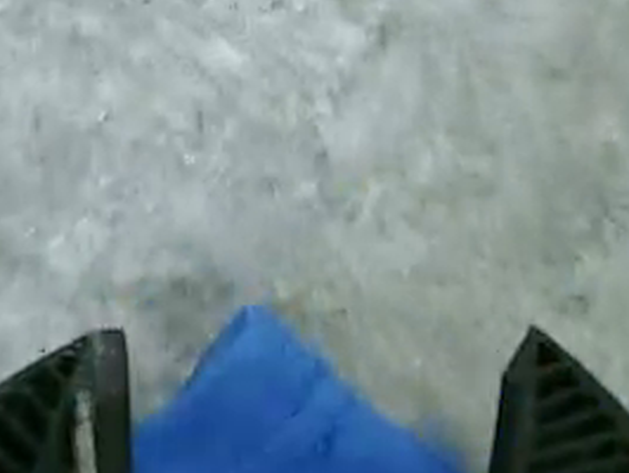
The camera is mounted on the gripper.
1. How far does the camera sit from pixel 467,209?
14.9 cm.
2. please estimate depth for pixel 571,303
15.5 cm.
3. Give me the depth of pixel 353,135.
14.4 cm.
4. I'd like the distance from the camera to pixel 50,268.
13.2 cm.
